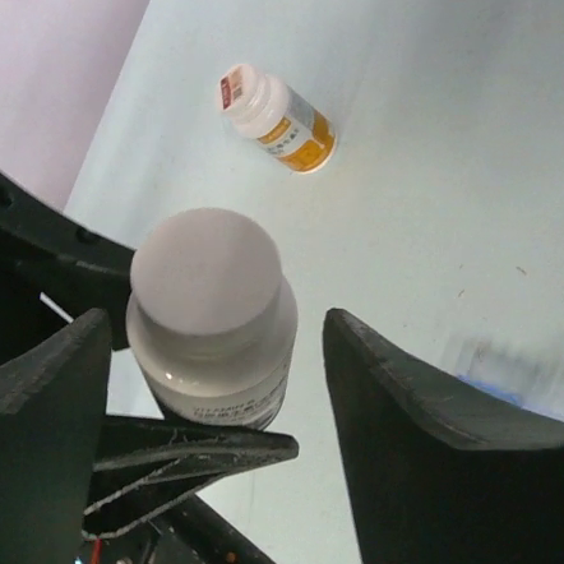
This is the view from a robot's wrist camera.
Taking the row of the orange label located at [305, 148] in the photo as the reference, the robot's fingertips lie below it.
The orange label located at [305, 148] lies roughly 30 centimetres from the fingertips.
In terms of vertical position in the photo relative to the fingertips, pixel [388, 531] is further down.
